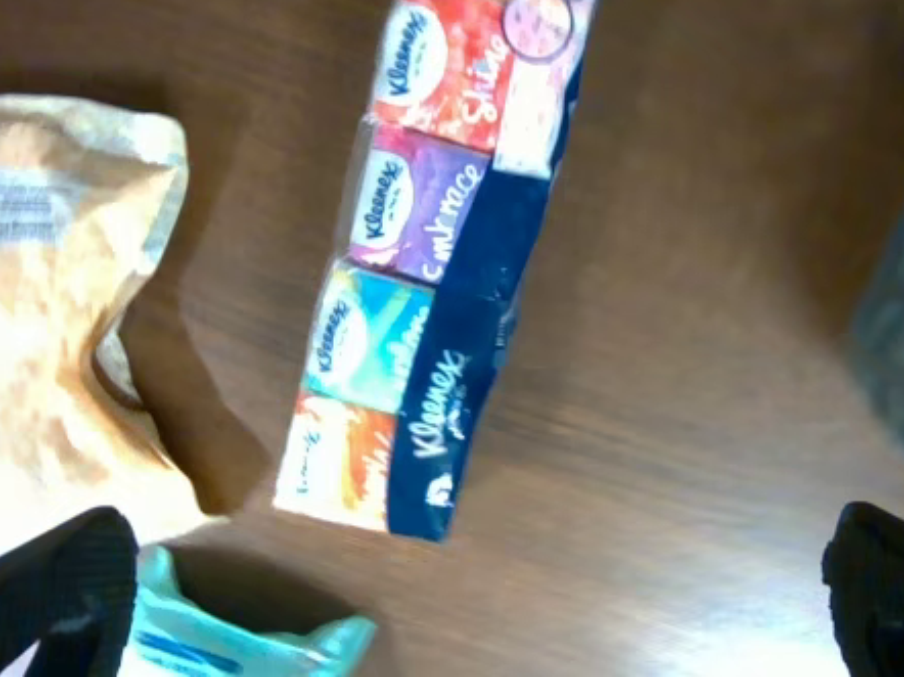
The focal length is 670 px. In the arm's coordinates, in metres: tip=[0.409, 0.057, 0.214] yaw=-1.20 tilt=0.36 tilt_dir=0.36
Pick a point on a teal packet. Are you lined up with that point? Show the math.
Teal packet: at (185, 643)
Where the gripper would land: (502, 350)
Error right in the image ~ -0.143 m
Error up in the image ~ -0.139 m
Image right, in the arm's axes = (cos(yaw), sin(yaw)) = (cos(-1.20), sin(-1.20)) = (0.362, -0.932)
Image up, in the arm's axes = (-sin(yaw), cos(yaw)) = (0.932, 0.362)
Move = error right * image right + error up * image up = -0.143 * (0.362, -0.932) + (-0.139) * (0.932, 0.362) = (-0.181, 0.083) m
Target = tip + move = (0.409, 0.057) + (-0.181, 0.083) = (0.228, 0.140) m
Distance to move = sqrt((-0.181)**2 + 0.083**2) = 0.199 m
Lined up (within 0.02 m)? 0.199 >= 0.02, so no
